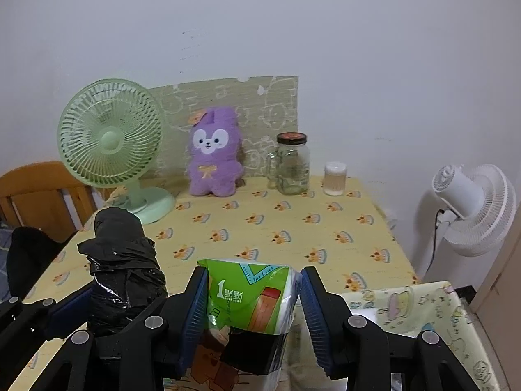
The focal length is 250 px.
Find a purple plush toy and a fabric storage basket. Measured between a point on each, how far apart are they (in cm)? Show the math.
Purple plush toy: pixel (216, 154), depth ≈ 58.0 cm
Fabric storage basket: pixel (441, 323), depth ≈ 19.8 cm
Offset in the image plane ≈ 38.6 cm
Depth offset = 58.0 - 19.8 = 38.2 cm
Distance = sqrt(offset in the image plane^2 + depth offset^2) = sqrt(38.6^2 + 38.2^2) = 54.3 cm
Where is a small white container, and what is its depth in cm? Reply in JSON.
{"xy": [335, 179], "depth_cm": 57.7}
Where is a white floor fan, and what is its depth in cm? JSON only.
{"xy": [470, 208], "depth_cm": 50.4}
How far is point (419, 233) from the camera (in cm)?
78.1
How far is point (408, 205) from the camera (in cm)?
72.8
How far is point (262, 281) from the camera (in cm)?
9.9
